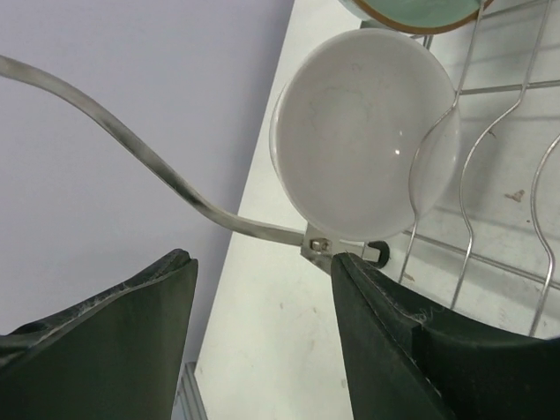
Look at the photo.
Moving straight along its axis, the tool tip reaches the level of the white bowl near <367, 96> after 4 inches.
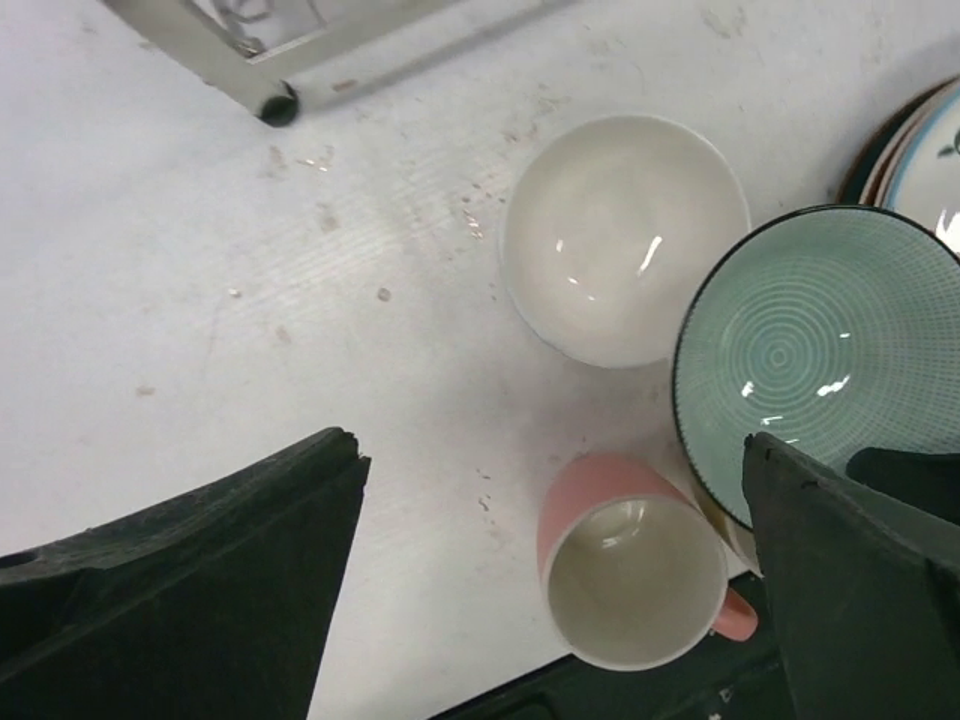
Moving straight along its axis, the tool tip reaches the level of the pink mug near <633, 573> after 2 inches.
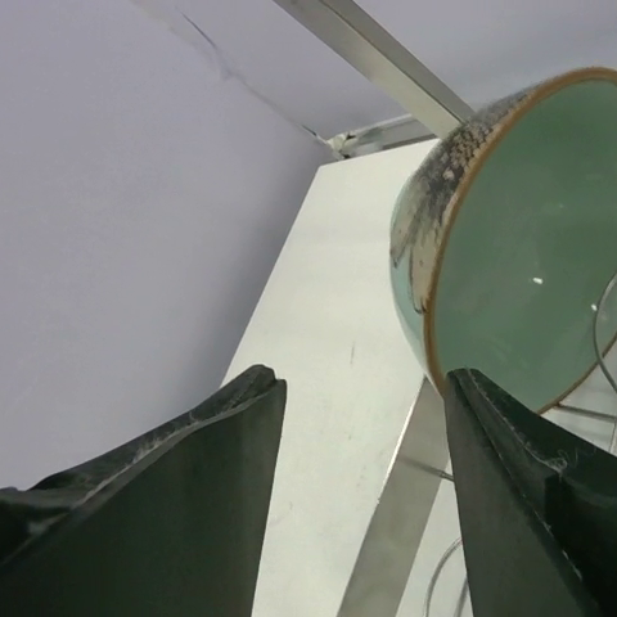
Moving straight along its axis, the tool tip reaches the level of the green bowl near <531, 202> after 3 inches.
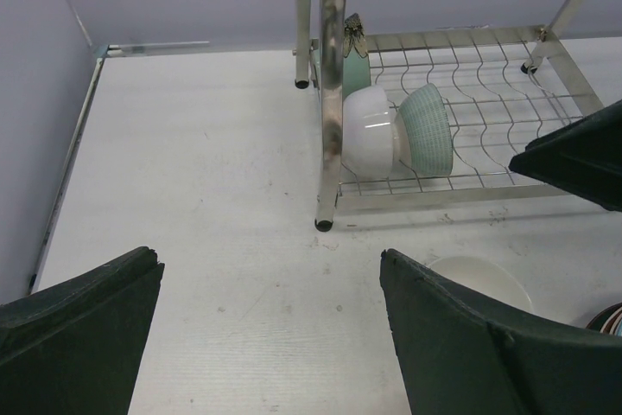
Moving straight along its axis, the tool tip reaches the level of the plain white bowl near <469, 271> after 5 inches.
